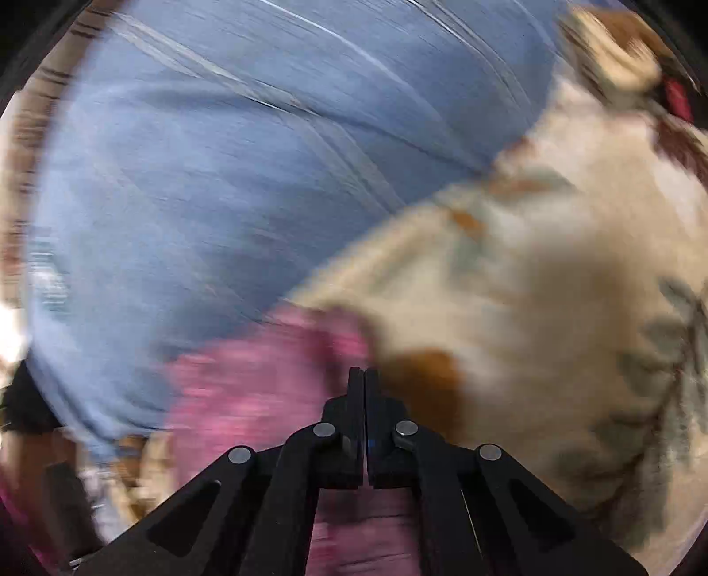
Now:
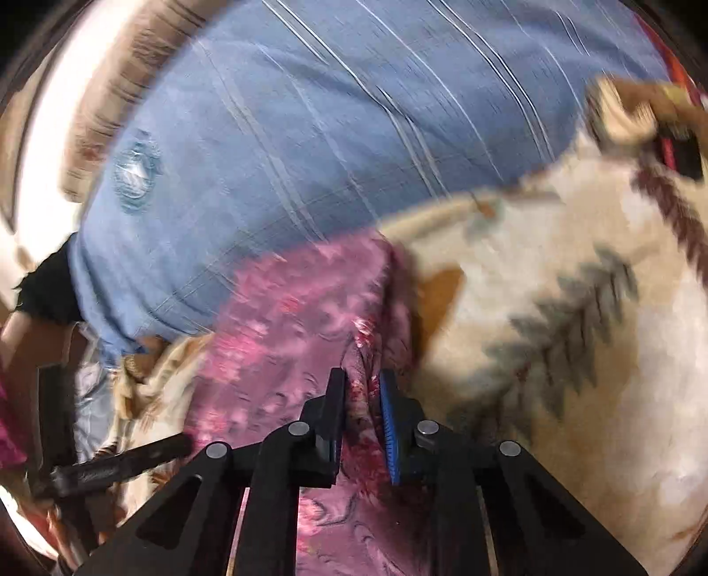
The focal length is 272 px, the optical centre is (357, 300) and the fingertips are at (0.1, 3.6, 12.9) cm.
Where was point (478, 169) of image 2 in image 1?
[438, 161]
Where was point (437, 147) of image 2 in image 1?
[372, 145]
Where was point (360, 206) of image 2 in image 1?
[287, 263]
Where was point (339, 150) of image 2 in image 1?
[236, 193]
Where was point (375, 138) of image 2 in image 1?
[279, 160]
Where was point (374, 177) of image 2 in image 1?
[293, 218]
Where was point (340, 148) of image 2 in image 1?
[236, 190]
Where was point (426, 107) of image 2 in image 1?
[343, 90]
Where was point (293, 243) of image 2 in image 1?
[224, 329]
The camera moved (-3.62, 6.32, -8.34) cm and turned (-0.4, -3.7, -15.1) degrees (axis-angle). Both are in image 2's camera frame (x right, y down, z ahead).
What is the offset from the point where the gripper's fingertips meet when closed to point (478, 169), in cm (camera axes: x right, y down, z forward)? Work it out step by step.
In image 1: (438, 161)
Lens distortion: too large to triangulate
Depth ≈ 26.1 cm
Right of the camera ≈ 13.8 cm
Down from the camera ≈ -15.0 cm
From the fingertips = (right, down, depth) − fingertips = (13.8, -15.0, 26.1) − (0.1, 3.6, 12.9) = (13.7, -18.6, 13.2) cm
Between the fingers? no
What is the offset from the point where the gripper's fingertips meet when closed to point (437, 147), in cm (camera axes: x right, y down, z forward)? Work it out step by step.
In image 1: (372, 145)
Lens distortion: too large to triangulate
Depth ≈ 24.9 cm
Right of the camera ≈ 8.6 cm
Down from the camera ≈ -16.4 cm
From the fingertips = (right, down, depth) − fingertips = (8.6, -16.4, 24.9) − (0.1, 3.6, 12.9) = (8.5, -20.0, 12.0) cm
Between the fingers? no
